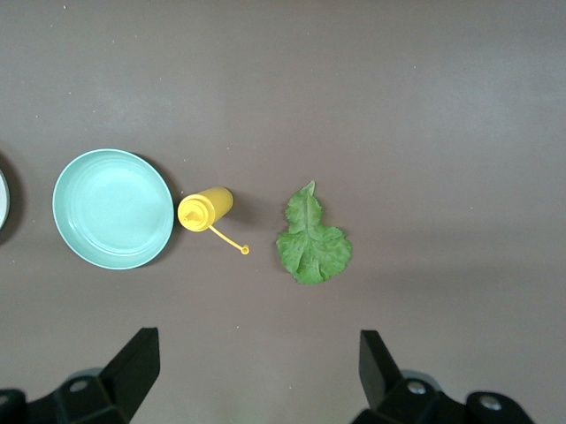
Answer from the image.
If the gripper needs to retreat from the green lettuce leaf, does it go left or right from the camera's viewpoint?

left

Suppose the yellow squeeze bottle @ (203, 208) stays put and the green lettuce leaf gets nudged toward it. Seen from the camera, does the green lettuce leaf slide right or left?

left

If I draw an arrow from the yellow squeeze bottle @ (203, 208) to the gripper, does it point right or left?

right

